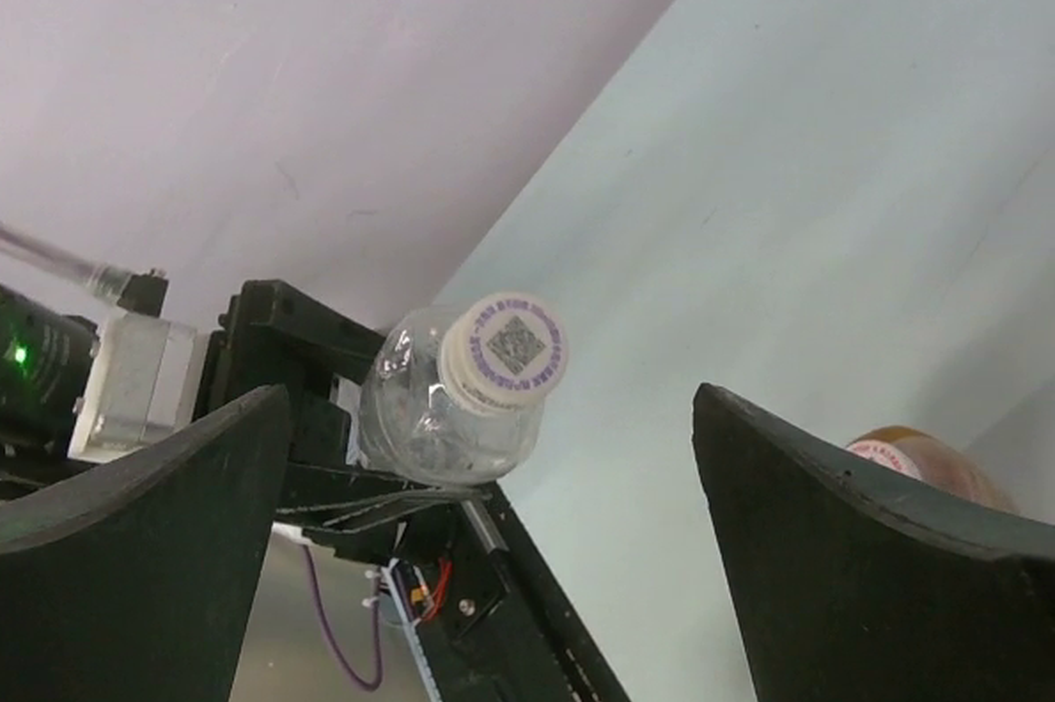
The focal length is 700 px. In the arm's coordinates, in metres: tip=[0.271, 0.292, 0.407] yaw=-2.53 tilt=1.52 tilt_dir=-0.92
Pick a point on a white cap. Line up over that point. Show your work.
White cap: pixel (506, 350)
Going straight down, the gripper lands at: (935, 649)
Offset right in the image ≈ -0.007 m
Offset up in the image ≈ 0.022 m
Image right, in the arm's axes = (cos(yaw), sin(yaw)) = (cos(-2.53), sin(-2.53)) = (-0.819, -0.574)
Image up, in the arm's axes = (-sin(yaw), cos(yaw)) = (0.574, -0.819)
Move = offset right * image right + offset up * image up = -0.007 * (-0.819, -0.574) + 0.022 * (0.574, -0.819) = (0.018, -0.014) m
Target = tip + move = (0.271, 0.292) + (0.018, -0.014) = (0.289, 0.278) m
Length of the move = sqrt(0.018^2 + (-0.014)^2) = 0.023 m
Lined up before moving (within 0.02 m)? 0.023 >= 0.02, so no
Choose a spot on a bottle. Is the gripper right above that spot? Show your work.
Bottle: pixel (458, 385)
Going straight down, the gripper lands at: (935, 649)
Offset right in the image ≈ -0.022 m
Offset up in the image ≈ 0.018 m
Image right, in the arm's axes = (cos(yaw), sin(yaw)) = (cos(-2.53), sin(-2.53)) = (-0.819, -0.574)
Image up, in the arm's axes = (-sin(yaw), cos(yaw)) = (0.574, -0.819)
Move = offset right * image right + offset up * image up = -0.022 * (-0.819, -0.574) + 0.018 * (0.574, -0.819) = (0.028, -0.002) m
Target = tip + move = (0.271, 0.292) + (0.028, -0.002) = (0.299, 0.290) m
Length of the move = sqrt(0.028^2 + (-0.002)^2) = 0.028 m
Lined up (within 0.02 m)? 0.028 >= 0.02, so no
